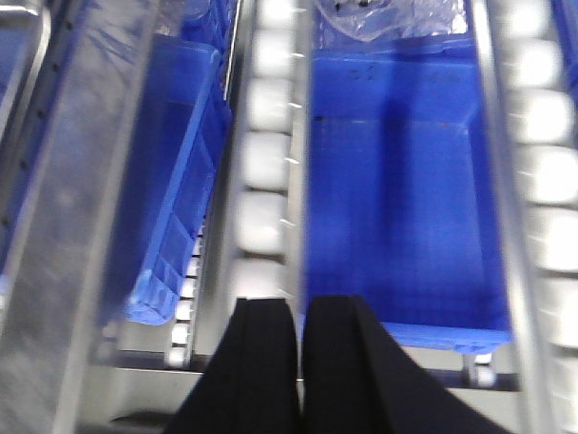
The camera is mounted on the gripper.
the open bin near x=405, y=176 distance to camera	0.79 m
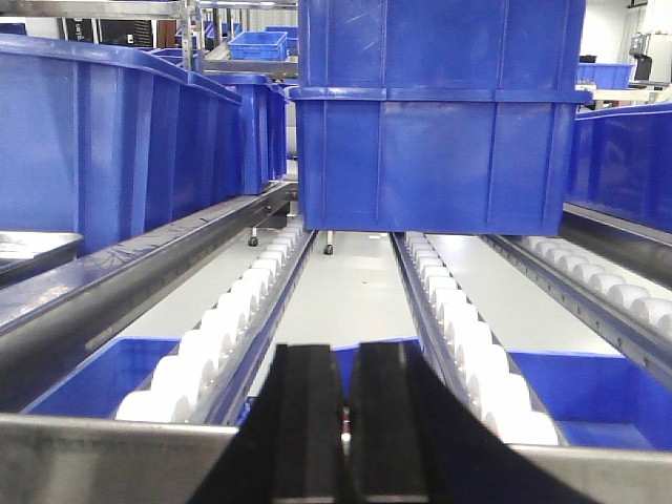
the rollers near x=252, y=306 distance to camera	0.38 m
